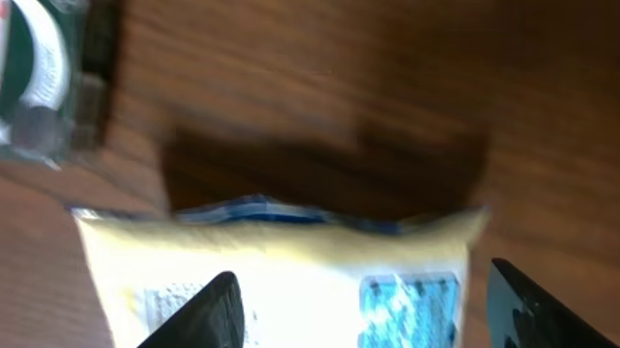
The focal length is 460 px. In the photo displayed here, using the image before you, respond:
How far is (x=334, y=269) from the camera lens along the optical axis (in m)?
0.14

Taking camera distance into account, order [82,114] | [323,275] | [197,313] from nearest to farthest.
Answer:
[197,313] < [323,275] < [82,114]

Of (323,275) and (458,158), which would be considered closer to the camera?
(323,275)

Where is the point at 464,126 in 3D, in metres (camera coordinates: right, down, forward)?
(0.060, -0.019, 0.173)

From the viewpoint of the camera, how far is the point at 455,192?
0.575ft

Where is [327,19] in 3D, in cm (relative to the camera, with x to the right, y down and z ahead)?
(0.7, -6.0, 17.2)

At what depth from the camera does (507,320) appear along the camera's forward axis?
9.1 cm

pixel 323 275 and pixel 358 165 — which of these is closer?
pixel 323 275

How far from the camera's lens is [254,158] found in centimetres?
17.9

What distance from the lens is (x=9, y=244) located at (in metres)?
0.19

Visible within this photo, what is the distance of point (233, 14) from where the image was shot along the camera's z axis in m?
0.17

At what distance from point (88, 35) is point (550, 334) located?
0.537ft

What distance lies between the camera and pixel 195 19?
0.577ft

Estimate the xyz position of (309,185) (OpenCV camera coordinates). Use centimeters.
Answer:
(0.0, 0.4, 17.9)

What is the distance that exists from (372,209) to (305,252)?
0.05 m

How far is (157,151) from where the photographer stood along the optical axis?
0.18 meters

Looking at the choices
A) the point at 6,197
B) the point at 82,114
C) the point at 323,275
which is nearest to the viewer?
the point at 323,275

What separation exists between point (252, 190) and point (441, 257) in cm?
7.7

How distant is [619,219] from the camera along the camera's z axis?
17.2 cm

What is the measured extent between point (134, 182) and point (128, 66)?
4.4 centimetres

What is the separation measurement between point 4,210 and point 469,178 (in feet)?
0.59

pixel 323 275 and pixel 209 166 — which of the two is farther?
pixel 209 166
